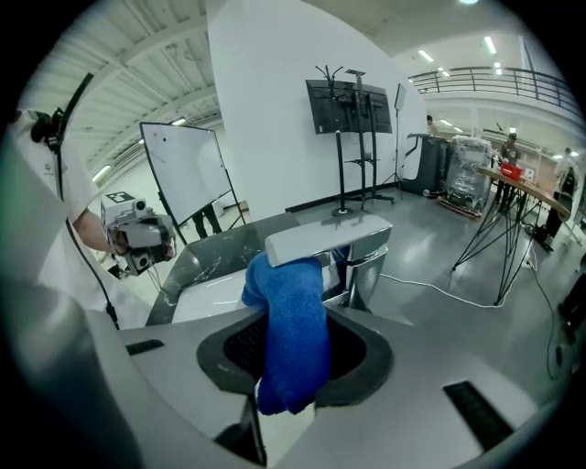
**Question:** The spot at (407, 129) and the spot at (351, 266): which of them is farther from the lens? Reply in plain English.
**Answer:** The spot at (407, 129) is more distant.

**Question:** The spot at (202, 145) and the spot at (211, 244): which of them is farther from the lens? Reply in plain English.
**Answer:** The spot at (202, 145) is more distant.

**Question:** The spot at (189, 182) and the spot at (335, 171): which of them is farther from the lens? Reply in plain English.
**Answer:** The spot at (335, 171) is more distant.

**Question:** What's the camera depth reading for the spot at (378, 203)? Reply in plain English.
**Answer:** 6.0 ft.

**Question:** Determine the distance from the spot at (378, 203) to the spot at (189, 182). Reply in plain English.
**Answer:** Around 7.8 ft.

